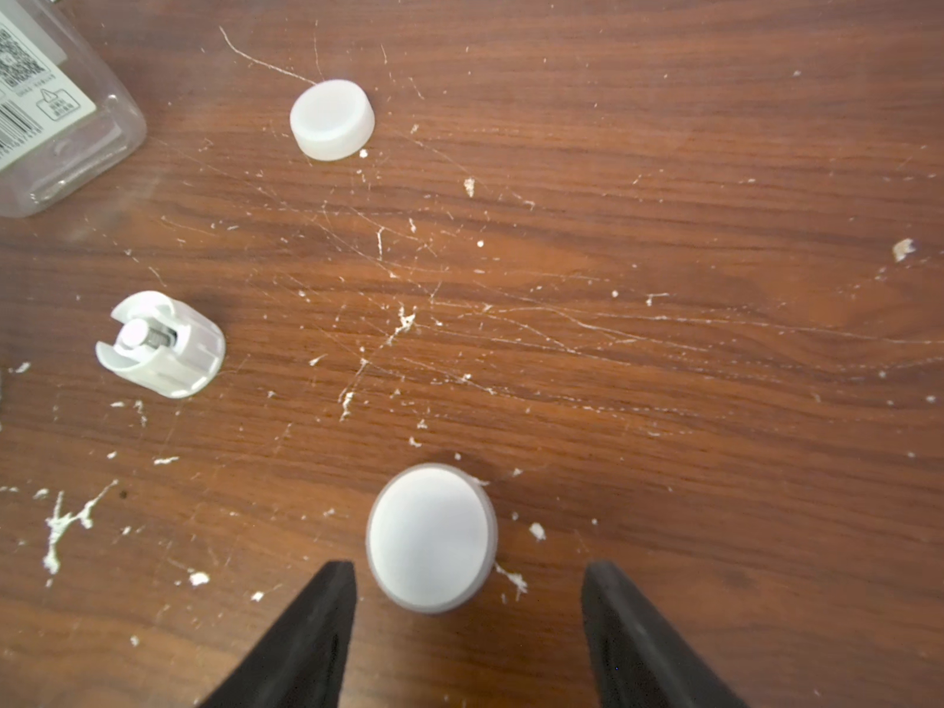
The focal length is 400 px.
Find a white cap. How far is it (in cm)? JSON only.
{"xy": [331, 114], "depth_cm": 20.3}
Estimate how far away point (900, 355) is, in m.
0.139
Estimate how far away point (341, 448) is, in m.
0.147
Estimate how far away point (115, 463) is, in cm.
15.4
